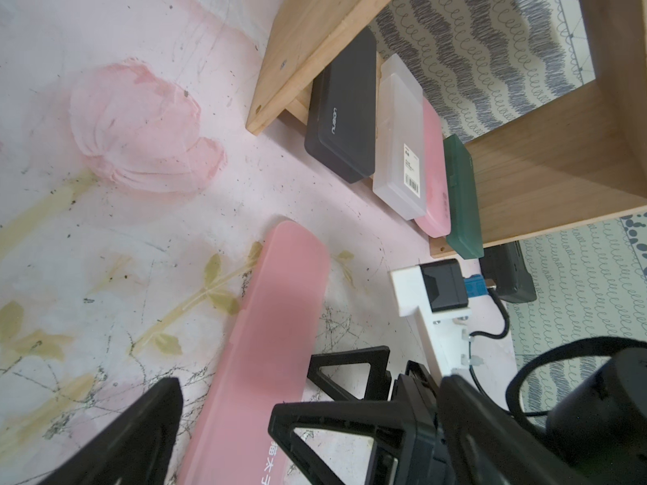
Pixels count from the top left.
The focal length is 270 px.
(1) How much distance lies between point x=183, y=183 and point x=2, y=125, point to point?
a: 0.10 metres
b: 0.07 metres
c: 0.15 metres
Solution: a
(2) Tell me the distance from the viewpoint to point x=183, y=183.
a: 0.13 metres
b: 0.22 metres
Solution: b
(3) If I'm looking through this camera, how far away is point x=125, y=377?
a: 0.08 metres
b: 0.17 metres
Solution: b
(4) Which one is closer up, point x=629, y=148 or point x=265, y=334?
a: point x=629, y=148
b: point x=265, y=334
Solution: b
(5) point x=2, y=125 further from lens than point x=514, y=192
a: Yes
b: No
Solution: b
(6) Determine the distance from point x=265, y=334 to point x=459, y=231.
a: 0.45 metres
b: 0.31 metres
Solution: b
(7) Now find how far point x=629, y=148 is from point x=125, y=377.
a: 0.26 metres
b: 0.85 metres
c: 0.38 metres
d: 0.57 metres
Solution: d
